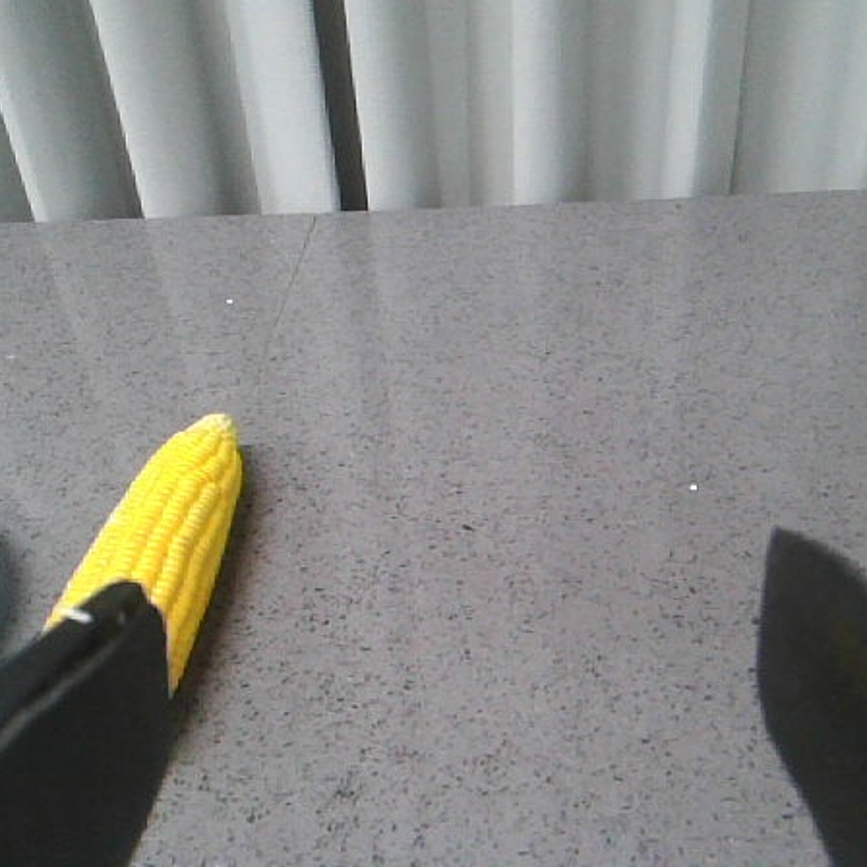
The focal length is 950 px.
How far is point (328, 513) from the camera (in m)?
0.444
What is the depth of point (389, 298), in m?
0.617
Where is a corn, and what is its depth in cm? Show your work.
Location: (163, 529)
Edges: (114, 508), (220, 565)
Apparent size = sqrt((220 - 114)^2 + (565 - 508)^2) = 120 px
Real size ≈ 4.8 cm
Depth = focal length * real size / apparent size = 950 * 4.8 / 120 = 38.0 cm
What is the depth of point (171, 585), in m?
0.357
